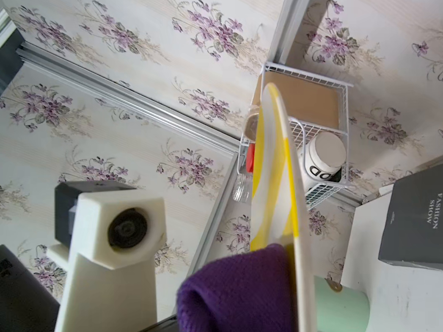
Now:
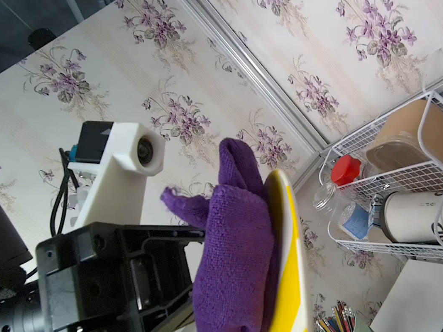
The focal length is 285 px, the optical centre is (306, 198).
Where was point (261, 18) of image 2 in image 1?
[128, 61]
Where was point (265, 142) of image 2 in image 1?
[186, 165]
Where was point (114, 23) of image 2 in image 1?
[3, 123]
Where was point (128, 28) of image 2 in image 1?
[18, 122]
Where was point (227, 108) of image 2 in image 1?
[139, 151]
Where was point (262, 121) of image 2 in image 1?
[175, 148]
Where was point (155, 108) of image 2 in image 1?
[71, 179]
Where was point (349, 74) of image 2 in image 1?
[217, 75]
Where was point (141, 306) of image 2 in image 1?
moved
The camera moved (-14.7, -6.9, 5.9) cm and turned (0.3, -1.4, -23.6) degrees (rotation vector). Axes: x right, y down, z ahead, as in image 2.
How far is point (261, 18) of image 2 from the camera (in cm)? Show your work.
Match in image 1: (128, 61)
Lens distortion: small, but non-square pixels can throw off triangulation
Estimated depth ≈ 59.9 cm
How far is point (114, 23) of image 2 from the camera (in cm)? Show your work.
Match in image 1: (3, 123)
Lens distortion: small, but non-square pixels can throw off triangulation
Estimated depth ≈ 61.1 cm
